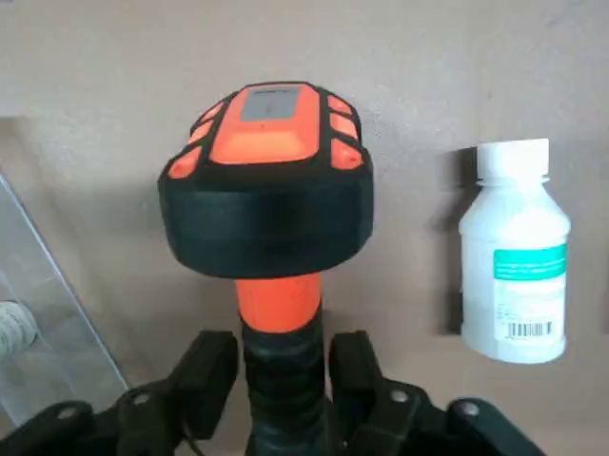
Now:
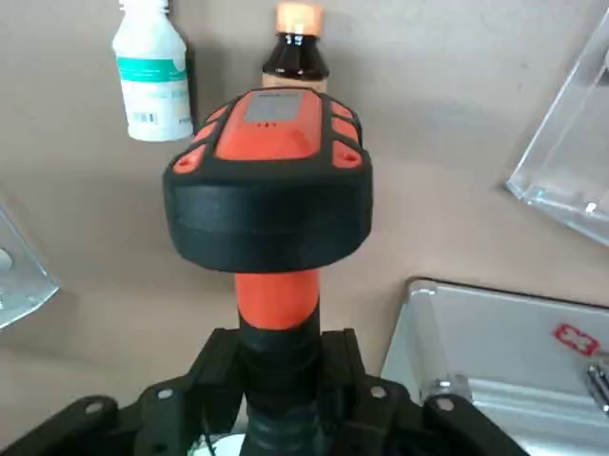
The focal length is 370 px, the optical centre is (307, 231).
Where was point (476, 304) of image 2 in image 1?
out of view
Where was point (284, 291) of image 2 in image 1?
moved
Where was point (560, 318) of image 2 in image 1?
out of view
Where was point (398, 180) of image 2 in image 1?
out of view
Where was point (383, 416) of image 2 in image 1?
on the gripper
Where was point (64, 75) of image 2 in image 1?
[332, 285]
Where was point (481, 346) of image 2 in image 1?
out of view
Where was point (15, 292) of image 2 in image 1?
out of view
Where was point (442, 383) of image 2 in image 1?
out of view
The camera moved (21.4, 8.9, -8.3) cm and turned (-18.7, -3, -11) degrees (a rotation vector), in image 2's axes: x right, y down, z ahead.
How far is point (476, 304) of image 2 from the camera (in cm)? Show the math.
Match in image 1: out of view, so can't triangulate
Depth ≈ 31.0 cm
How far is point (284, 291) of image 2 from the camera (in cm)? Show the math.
Match in image 1: it moved, so can't triangulate
Depth ≈ 10.4 cm
